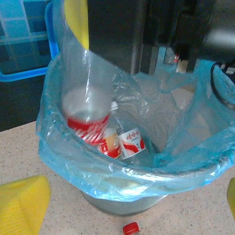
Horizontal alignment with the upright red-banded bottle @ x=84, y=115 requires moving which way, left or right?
Left, that's it.
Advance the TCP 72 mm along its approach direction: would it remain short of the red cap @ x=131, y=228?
Yes
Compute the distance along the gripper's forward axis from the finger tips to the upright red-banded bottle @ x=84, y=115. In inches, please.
5 in forward.
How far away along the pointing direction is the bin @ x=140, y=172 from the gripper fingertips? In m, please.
0.06 m more.
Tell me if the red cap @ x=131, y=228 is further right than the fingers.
No
